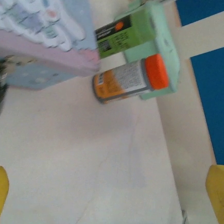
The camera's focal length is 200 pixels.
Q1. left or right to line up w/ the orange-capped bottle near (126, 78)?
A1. right

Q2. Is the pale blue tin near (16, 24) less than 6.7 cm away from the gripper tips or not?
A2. nope

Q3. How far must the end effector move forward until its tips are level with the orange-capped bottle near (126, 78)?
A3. 21.1 cm

